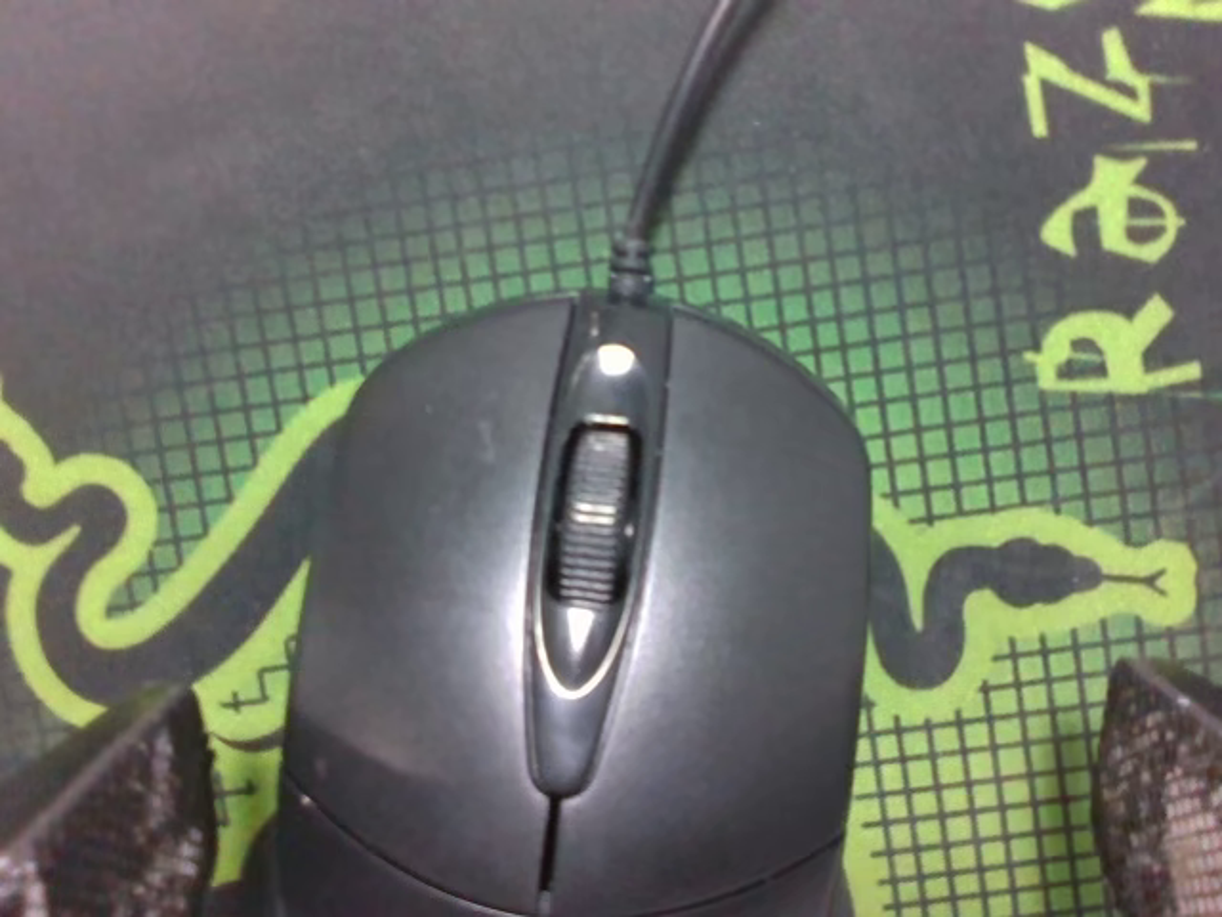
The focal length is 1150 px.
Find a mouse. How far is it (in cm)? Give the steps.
Location: (579, 658)
Edge pixels: (337, 450), (869, 473)
Size in the image = √((869 − 337)² + (473 − 450)²) = 532 px
Physical size ≈ 5.6 cm
Distance from the camera = focal length × physical size ÷ size in the image = 1150 × 5.6 ÷ 532 = 12.1 cm
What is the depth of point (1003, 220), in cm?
13.5
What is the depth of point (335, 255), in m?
0.14
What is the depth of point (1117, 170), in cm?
13.4
